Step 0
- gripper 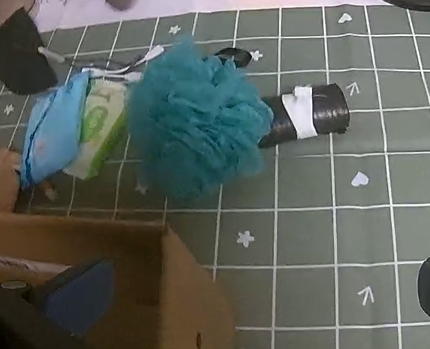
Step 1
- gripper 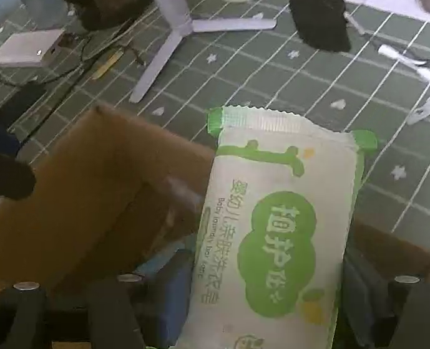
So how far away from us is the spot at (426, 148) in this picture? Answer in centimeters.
That's 41.1 centimeters.

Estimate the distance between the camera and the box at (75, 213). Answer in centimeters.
The camera is 34.8 centimeters from the box at (75, 213).

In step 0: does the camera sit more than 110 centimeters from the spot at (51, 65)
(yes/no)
no

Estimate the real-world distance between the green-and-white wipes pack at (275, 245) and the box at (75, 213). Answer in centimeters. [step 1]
My estimate is 25.7 centimeters.

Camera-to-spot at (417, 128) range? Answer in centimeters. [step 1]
Close to 42.7 centimeters.

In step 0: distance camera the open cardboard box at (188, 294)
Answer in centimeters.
Somewhere near 22.8 centimeters.

